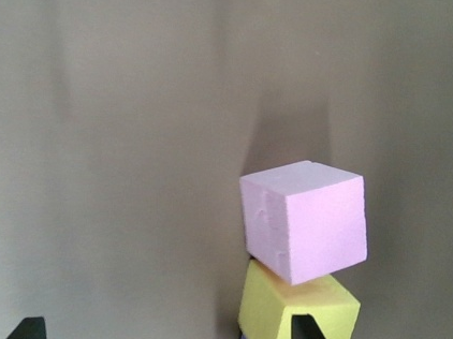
Query: Should the camera swing left or right to bring the pink block seen at (305, 221) toward the centre of the view?
Result: Right
Query: Suppose the pink block seen at (305, 221) gets flicked horizontally so it crosses the whole picture before leaving. Does it go left or right?
Result: Left
